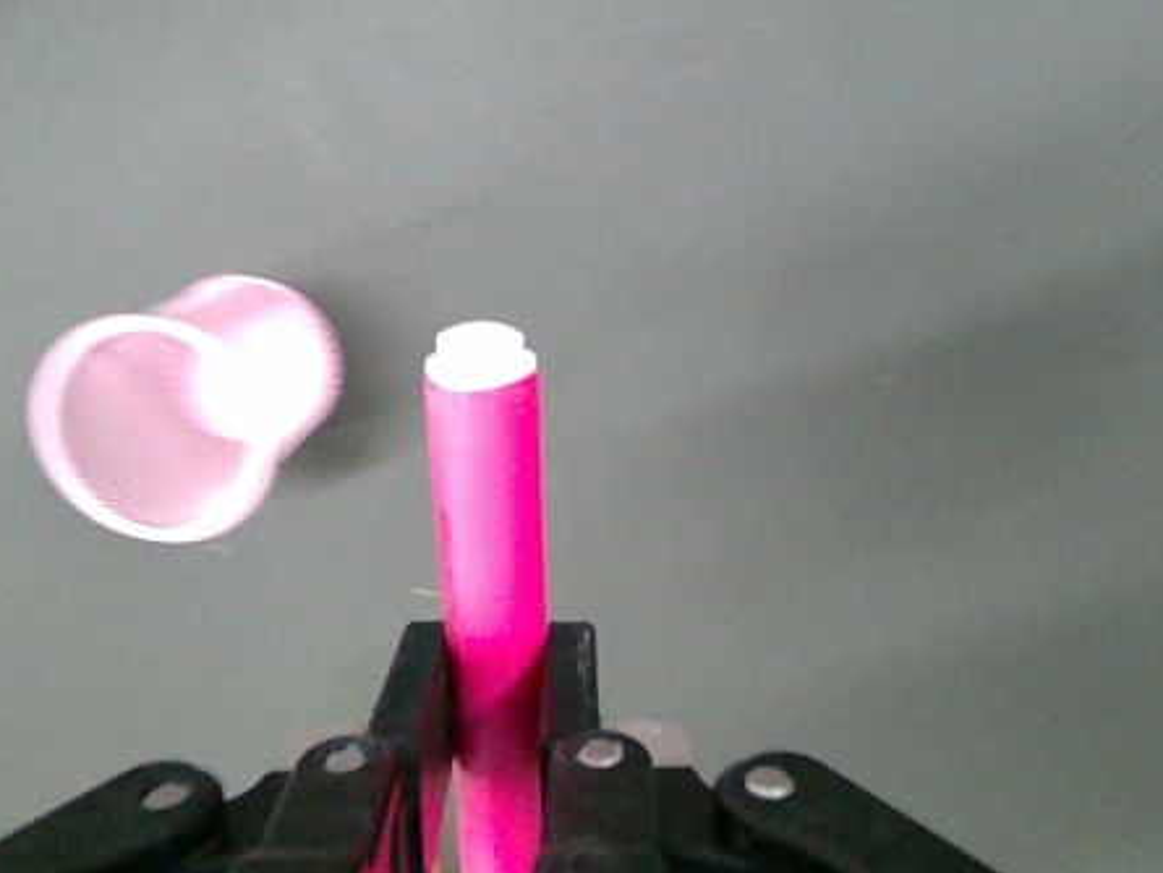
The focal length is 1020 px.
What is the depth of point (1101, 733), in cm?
47.7
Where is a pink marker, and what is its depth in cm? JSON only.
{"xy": [484, 503], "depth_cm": 12.6}
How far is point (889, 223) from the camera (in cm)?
42.7
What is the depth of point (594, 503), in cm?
47.0
